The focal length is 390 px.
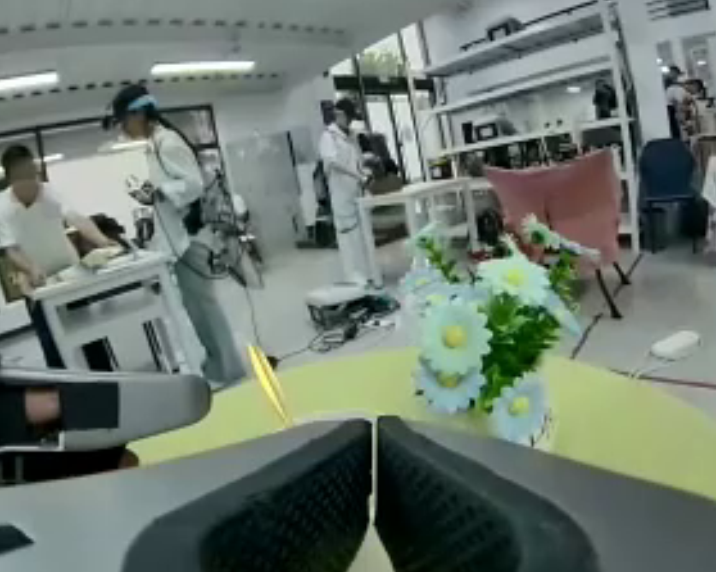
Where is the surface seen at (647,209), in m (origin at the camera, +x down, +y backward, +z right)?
(-0.534, -2.510, 2.220)

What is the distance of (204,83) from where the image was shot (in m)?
4.680

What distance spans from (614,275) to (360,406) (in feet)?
8.325

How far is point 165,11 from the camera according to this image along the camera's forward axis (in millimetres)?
3007

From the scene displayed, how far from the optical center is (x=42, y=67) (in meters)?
3.126

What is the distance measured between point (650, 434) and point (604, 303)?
82.13 inches

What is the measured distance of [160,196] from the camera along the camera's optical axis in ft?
6.082

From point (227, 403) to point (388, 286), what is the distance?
3.019 meters

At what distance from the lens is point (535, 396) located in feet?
0.638

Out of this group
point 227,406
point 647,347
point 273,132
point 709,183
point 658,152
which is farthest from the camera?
point 273,132

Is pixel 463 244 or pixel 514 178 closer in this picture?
pixel 514 178

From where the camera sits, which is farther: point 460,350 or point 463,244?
point 463,244

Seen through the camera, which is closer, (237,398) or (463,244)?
(237,398)

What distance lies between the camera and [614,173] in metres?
1.579

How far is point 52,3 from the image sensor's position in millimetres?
2273

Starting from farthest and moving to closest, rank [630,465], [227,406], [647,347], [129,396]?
1. [647,347]
2. [227,406]
3. [630,465]
4. [129,396]

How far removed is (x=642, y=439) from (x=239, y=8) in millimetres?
4544

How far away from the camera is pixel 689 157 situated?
2338 mm

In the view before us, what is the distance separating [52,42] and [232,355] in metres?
3.402

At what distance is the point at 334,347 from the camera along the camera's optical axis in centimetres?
243.3

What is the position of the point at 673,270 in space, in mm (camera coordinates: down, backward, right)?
(-44, -2148, 2082)

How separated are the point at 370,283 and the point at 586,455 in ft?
10.361

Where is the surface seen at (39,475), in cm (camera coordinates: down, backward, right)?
(9.0, -14.3, -14.3)
